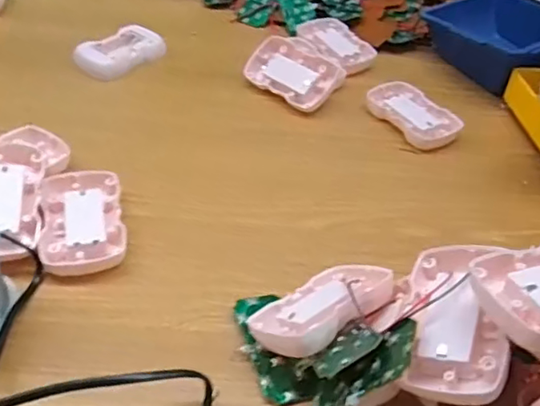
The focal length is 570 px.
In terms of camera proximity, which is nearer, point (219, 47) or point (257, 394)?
point (257, 394)

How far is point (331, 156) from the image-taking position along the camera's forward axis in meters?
0.49

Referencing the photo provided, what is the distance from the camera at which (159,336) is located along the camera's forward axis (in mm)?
344

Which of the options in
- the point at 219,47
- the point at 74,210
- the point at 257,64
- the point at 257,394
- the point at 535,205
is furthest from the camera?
the point at 219,47

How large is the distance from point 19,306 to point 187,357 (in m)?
0.11

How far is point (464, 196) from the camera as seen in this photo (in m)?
0.47

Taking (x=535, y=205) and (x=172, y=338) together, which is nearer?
(x=172, y=338)

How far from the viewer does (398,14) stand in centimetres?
66.6

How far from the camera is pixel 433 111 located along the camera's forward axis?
0.53 meters

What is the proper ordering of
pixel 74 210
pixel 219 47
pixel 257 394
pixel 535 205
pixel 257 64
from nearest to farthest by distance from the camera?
pixel 257 394 < pixel 74 210 < pixel 535 205 < pixel 257 64 < pixel 219 47

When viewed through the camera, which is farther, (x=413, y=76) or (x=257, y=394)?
(x=413, y=76)

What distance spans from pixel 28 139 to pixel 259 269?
0.22m

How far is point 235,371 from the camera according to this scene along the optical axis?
13.09 inches

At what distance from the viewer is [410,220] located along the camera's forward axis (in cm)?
44.7

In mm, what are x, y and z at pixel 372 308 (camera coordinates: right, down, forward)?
(61, 62, 334)

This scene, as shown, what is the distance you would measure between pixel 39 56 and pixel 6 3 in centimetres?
11.2

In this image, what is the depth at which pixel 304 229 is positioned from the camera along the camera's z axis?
0.43 metres

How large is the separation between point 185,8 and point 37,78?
203 millimetres

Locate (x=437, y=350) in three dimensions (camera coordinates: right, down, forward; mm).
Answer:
(81, 71, 275)

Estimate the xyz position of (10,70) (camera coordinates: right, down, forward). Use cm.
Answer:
(-25.1, -12.8, 55.0)

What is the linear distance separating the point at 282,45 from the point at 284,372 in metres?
0.34

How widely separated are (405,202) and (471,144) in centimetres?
11.0

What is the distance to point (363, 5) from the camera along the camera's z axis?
66.0 cm
